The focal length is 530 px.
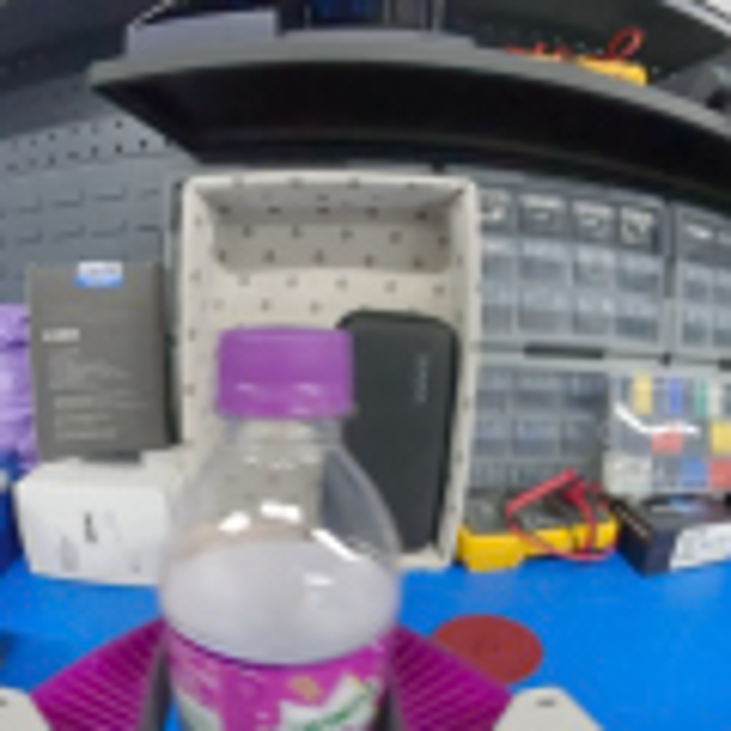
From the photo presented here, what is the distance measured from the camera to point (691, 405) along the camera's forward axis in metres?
0.51

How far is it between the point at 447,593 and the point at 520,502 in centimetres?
12.8

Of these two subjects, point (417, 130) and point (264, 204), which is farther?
point (417, 130)

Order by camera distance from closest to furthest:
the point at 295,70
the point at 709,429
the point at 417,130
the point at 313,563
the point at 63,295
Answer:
the point at 313,563 → the point at 295,70 → the point at 63,295 → the point at 709,429 → the point at 417,130

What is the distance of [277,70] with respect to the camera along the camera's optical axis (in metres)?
0.39

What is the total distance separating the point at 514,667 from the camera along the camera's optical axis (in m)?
0.32

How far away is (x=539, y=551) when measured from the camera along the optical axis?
46.9cm

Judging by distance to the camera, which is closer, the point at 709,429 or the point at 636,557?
the point at 636,557

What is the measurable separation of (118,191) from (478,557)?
0.64m

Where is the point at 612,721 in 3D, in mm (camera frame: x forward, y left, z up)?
(257, -175, -219)

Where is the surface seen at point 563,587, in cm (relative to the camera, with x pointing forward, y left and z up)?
(43.4, -19.0, -19.5)

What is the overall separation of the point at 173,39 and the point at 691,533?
68.5 cm

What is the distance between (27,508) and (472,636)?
386 millimetres

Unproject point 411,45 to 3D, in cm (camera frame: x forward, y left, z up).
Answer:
(36.6, -4.8, 25.2)

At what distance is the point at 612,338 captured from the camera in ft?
1.80

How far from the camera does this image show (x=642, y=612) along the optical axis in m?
0.38

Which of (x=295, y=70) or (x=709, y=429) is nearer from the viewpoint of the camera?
(x=295, y=70)

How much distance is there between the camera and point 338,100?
494 millimetres

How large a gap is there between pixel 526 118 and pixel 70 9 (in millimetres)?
589

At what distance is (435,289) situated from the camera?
0.51 m

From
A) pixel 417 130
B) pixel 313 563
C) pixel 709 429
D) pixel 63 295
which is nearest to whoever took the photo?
pixel 313 563

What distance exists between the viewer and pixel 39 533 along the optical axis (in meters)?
0.39

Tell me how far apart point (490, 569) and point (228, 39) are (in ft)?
1.79
